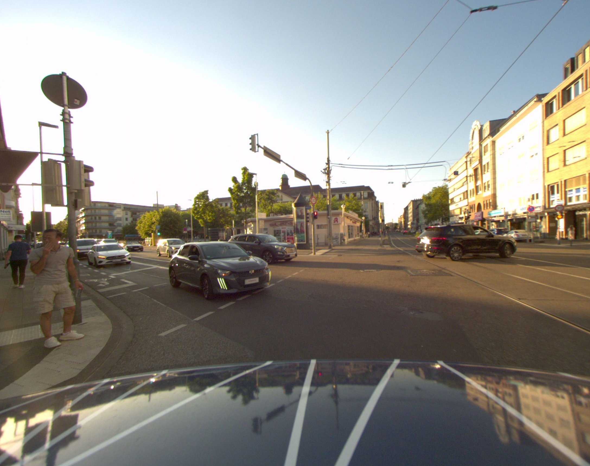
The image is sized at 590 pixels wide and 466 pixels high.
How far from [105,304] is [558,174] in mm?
38867

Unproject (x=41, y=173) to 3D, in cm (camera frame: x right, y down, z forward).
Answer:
(-459, -108, 489)

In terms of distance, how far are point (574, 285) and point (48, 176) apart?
41.2 feet

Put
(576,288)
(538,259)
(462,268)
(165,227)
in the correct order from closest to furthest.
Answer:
(576,288) → (462,268) → (538,259) → (165,227)

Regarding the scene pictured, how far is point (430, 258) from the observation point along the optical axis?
1060 cm

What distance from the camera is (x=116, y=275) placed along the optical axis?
13.2 meters

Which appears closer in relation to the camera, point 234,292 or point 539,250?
point 234,292

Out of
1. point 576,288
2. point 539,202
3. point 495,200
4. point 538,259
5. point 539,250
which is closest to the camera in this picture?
point 576,288

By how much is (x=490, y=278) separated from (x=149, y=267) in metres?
17.0

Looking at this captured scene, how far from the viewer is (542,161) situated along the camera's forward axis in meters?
27.2

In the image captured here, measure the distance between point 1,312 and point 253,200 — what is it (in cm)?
1940

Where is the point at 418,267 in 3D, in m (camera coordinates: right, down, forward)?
(5.37, 1.52, 10.33)

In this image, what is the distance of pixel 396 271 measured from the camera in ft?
31.2

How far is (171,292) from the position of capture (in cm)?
819

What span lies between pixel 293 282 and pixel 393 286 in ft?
11.0

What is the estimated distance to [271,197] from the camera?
4556 cm

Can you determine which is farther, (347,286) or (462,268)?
(462,268)

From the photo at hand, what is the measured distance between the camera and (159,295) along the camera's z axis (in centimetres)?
797

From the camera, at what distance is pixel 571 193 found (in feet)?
76.4

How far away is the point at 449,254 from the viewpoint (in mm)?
10615

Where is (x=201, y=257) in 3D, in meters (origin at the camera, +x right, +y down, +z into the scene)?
(-2.55, 0.68, 7.03)

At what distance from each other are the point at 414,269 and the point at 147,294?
385 inches

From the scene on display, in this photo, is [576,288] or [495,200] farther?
[495,200]
